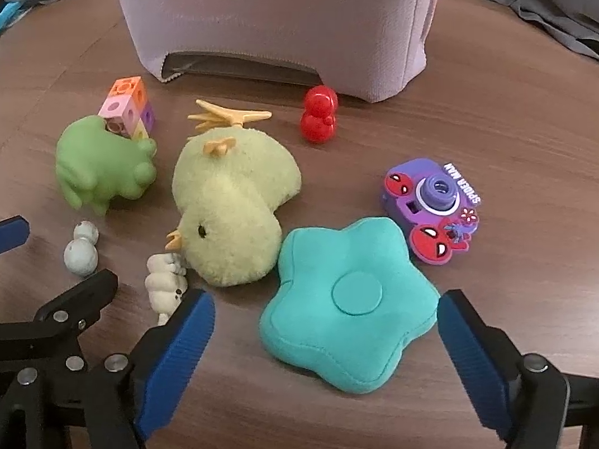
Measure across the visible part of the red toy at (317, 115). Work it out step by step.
Physical span ≈ 3.6 cm
Edges: (315, 143), (321, 85)
Apparent span = √((321 - 315)² + (143 - 85)²) = 58 px
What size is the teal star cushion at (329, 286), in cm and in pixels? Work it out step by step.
Physical span ≈ 7.0 cm
Edges: (278, 261), (424, 333)
Apparent span = √((424 - 278)² + (333 - 261)²) = 163 px
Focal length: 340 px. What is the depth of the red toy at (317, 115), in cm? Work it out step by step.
Distance = focal length · physical span / apparent span = 340 · 3.6 / 58 = 21.1 cm
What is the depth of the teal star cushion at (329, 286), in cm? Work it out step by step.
Distance = focal length · physical span / apparent span = 340 · 7.0 / 163 = 14.6 cm
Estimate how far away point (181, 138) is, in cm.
21.5
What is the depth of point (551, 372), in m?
0.063
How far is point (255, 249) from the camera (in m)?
0.140
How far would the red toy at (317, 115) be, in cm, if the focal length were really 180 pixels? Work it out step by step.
Distance = focal length · physical span / apparent span = 180 · 3.6 / 58 = 11.2 cm
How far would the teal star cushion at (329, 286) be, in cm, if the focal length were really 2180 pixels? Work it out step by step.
Distance = focal length · physical span / apparent span = 2180 · 7.0 / 163 = 93.6 cm
